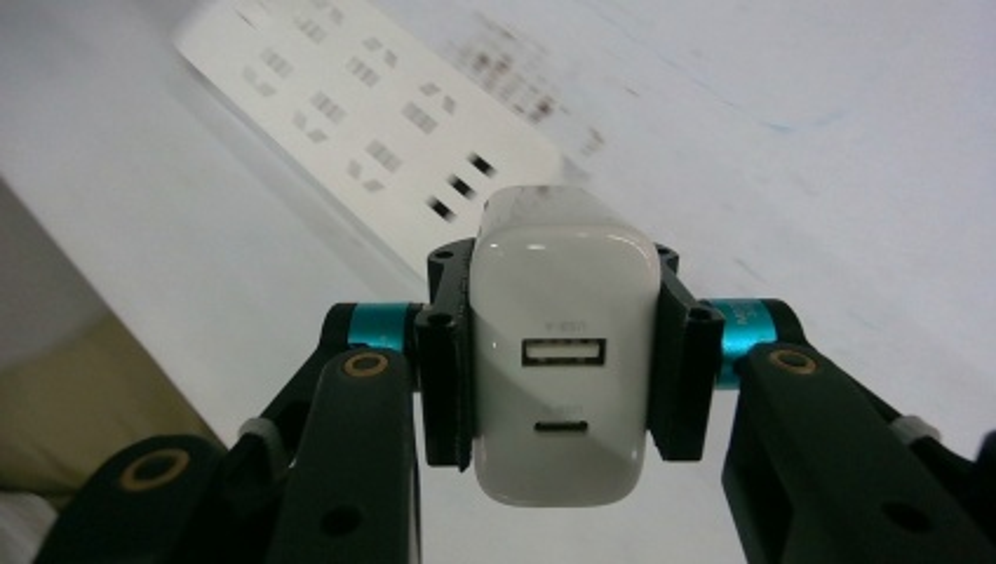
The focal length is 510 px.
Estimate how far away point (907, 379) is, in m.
0.220
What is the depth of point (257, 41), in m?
0.270
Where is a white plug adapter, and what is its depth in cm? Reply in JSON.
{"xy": [564, 264], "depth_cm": 8.4}
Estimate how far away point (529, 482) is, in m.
0.095
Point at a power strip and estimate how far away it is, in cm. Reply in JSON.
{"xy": [388, 125], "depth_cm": 24.8}
